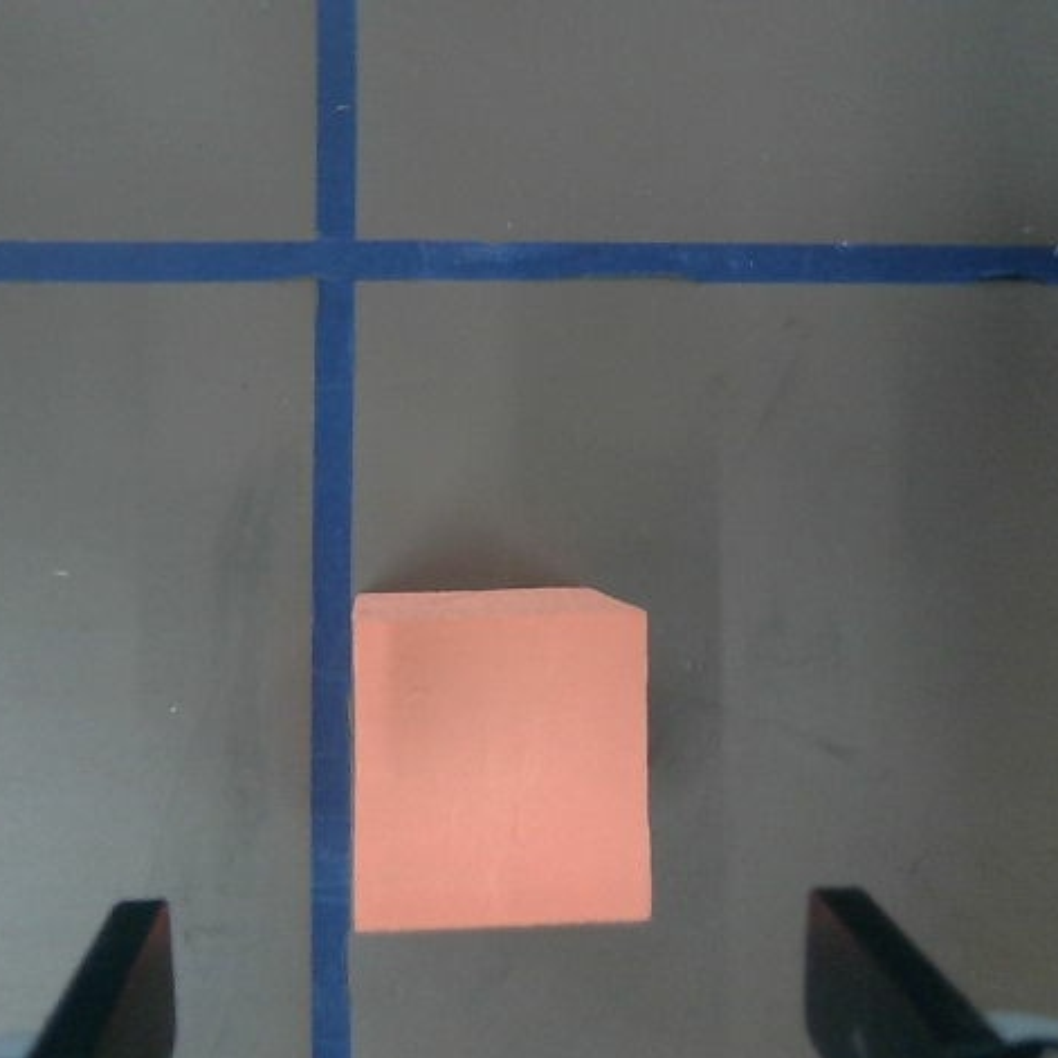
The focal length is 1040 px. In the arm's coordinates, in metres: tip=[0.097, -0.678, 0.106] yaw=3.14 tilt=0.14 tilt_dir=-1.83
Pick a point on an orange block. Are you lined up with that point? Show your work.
Orange block: pixel (502, 769)
Going straight down, the gripper lands at: (458, 839)
Error right in the picture ≈ 0.009 m
Error up in the picture ≈ 0.014 m
Picture right, in the arm's axes = (cos(yaw), sin(yaw)) = (cos(3.14), sin(3.14)) = (-1.000, 0.002)
Picture up, in the arm's axes = (-sin(yaw), cos(yaw)) = (-0.002, -1.000)
Move = error right × picture right + error up × picture up = 0.009 × (-1.000, 0.002) + 0.014 × (-0.002, -1.000) = (-0.009, -0.014) m
Target = tip + move = (0.097, -0.678) + (-0.009, -0.014) = (0.088, -0.692) m
Length of the move = √((-0.009)² + (-0.014)²) = 0.017 m
Lined up (within 0.02 m)? 0.017 < 0.02, so yes
